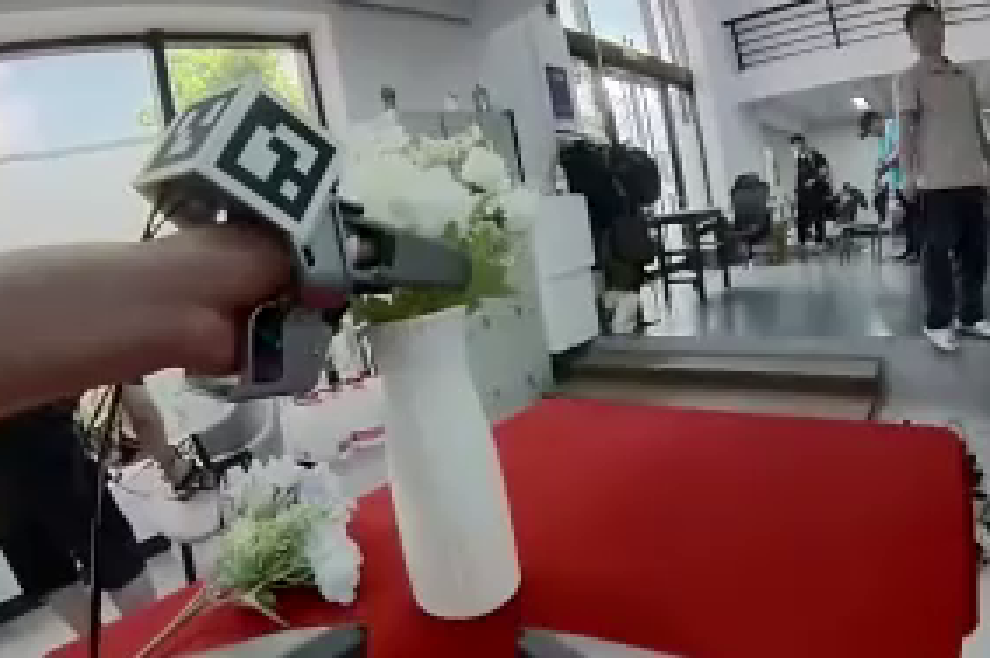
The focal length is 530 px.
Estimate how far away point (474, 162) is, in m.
0.370
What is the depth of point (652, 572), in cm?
39.9
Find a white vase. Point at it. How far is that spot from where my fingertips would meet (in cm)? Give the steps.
Where the fingertips would meet: at (418, 628), depth ≈ 10.7 cm
White vase: at (446, 481), depth ≈ 37.2 cm
Ahead = object depth - fingertip depth = 37.2 - 10.7 = 26.5 cm
Right of the fingertips ≈ 0.3 cm
Down from the fingertips ≈ 2.0 cm
Distance = sqrt(ahead^2 + right^2 + down^2) = sqrt(26.5^2 + 0.3^2 + 2.0^2) = 26.6 cm
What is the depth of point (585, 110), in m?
4.449
